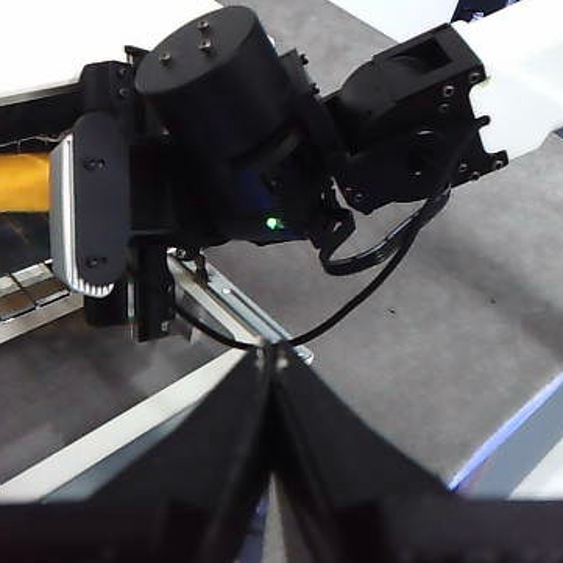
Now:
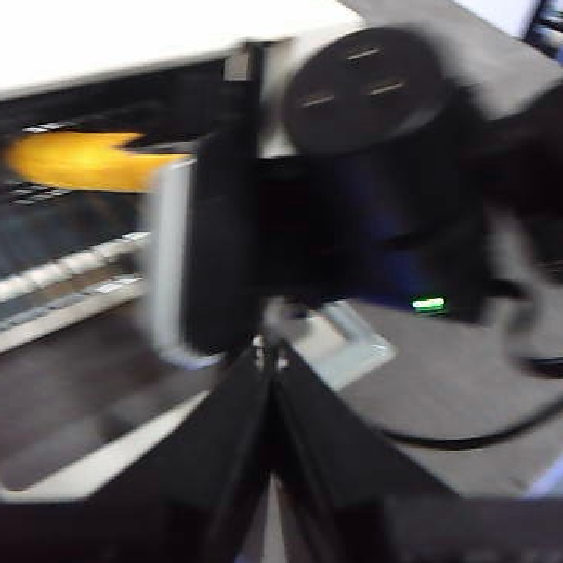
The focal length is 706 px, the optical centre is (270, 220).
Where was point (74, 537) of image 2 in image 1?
on the gripper
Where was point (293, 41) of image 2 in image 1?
hidden
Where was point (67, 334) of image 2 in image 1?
out of view
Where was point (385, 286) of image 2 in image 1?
moved
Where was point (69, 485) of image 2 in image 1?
out of view
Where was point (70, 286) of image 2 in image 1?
out of view
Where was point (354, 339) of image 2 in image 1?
hidden
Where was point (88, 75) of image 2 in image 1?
out of view
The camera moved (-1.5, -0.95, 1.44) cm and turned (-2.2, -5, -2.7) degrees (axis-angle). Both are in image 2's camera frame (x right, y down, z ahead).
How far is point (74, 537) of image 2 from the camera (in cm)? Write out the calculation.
In image 1: it moves with the camera, so can't triangulate
Depth ≈ 5.4 cm
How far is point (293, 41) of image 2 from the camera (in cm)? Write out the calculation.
In image 1: hidden, so can't triangulate
Depth ≈ 45.8 cm
